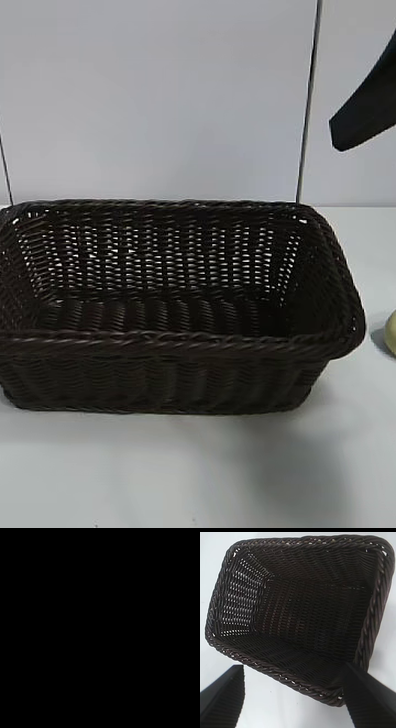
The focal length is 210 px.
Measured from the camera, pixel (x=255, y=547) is 33.8 cm away.
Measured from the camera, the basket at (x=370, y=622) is 21.4 cm away.
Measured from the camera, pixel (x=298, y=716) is 34.2 cm away.
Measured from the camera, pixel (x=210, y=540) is 61.4 cm away.
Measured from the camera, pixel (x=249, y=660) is 29.3 cm away.
